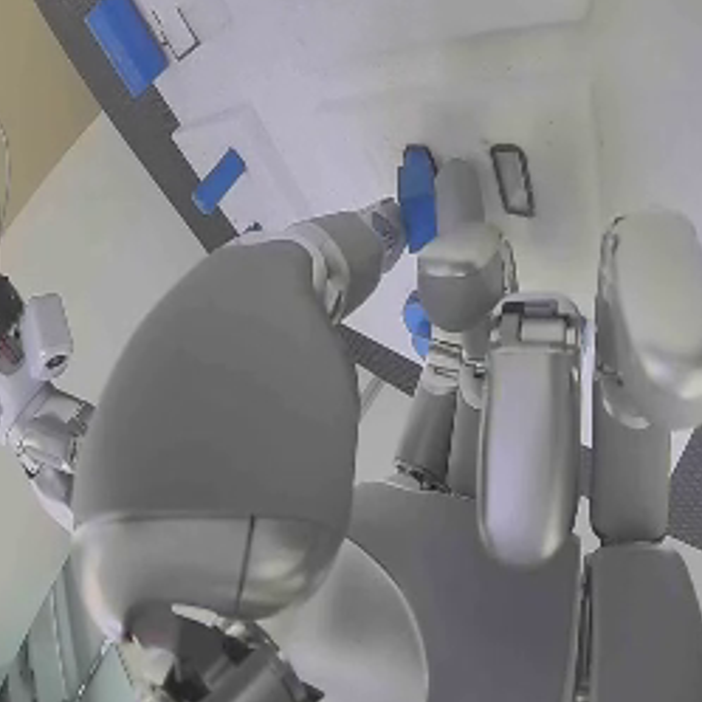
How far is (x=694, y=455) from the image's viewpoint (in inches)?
6.13

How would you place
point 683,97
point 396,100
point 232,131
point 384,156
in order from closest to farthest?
point 683,97 < point 396,100 < point 384,156 < point 232,131

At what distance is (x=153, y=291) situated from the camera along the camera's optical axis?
1375 mm

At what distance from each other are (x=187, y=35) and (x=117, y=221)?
136.2 centimetres

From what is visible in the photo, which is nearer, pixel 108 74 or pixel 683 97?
pixel 683 97

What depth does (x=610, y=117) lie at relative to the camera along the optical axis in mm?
74

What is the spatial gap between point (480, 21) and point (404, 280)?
15.8 centimetres

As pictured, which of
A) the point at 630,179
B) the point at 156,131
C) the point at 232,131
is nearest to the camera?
the point at 630,179

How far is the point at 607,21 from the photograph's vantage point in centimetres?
5.8

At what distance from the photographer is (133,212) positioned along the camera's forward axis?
1258 mm

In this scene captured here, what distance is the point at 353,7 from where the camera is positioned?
9.4 cm

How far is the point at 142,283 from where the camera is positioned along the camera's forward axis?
1.350 metres

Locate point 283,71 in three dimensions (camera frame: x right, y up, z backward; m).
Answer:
(-0.032, 0.099, -0.150)

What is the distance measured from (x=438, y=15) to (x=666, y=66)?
0.189 ft

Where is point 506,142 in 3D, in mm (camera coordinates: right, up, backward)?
(45, 48, -98)

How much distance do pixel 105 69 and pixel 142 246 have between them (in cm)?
109.1

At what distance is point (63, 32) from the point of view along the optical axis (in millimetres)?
361

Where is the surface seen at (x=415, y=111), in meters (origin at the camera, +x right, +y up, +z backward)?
(0.021, 0.063, -0.114)

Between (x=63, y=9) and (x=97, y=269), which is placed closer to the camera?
(x=63, y=9)

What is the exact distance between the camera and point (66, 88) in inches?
38.75

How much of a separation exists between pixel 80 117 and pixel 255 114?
4.534 feet

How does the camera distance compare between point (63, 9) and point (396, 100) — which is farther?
point (63, 9)

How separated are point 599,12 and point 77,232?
1.526 meters
